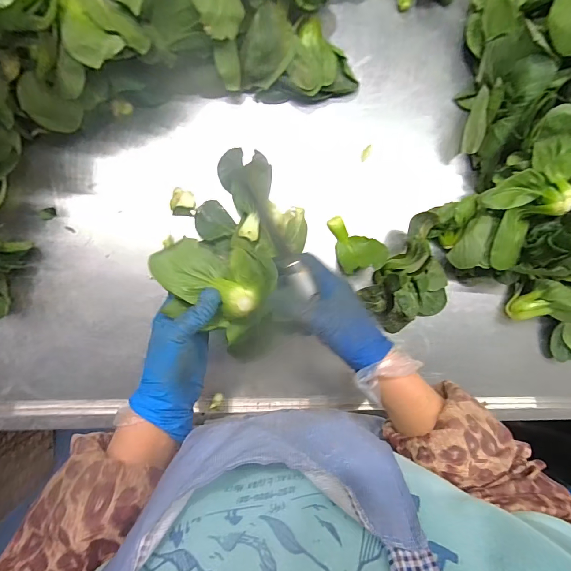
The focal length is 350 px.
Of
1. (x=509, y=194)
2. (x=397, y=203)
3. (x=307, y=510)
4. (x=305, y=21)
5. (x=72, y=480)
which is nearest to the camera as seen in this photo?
(x=307, y=510)

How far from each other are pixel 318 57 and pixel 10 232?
0.423 metres

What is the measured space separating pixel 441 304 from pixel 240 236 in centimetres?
28.6

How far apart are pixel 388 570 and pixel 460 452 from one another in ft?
0.500

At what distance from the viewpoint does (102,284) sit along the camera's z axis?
45.3cm

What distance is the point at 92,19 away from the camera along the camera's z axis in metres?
0.350

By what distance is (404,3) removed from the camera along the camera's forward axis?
45.7 cm

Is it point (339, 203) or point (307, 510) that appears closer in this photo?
point (307, 510)

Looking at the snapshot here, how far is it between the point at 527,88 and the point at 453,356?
336 mm

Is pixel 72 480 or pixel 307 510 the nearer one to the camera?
pixel 307 510

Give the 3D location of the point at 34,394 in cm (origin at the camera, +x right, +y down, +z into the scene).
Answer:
(-30.0, 13.5, 44.1)

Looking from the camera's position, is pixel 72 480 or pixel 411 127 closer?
pixel 72 480

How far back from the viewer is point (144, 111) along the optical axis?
18.02 inches

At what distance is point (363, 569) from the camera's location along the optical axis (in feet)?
0.582

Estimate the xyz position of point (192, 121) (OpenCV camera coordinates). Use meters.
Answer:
(-0.111, -0.198, 0.459)

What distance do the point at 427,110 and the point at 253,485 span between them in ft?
1.607

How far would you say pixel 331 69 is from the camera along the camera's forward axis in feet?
1.460

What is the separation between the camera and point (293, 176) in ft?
1.590

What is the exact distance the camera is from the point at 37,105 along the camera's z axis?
401 millimetres

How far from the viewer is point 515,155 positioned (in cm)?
42.5

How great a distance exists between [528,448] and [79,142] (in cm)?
59.0

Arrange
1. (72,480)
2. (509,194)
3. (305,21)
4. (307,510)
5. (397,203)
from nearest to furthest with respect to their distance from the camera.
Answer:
1. (307,510)
2. (72,480)
3. (509,194)
4. (305,21)
5. (397,203)

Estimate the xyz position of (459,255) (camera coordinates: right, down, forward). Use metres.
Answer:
(0.219, -0.036, 0.426)
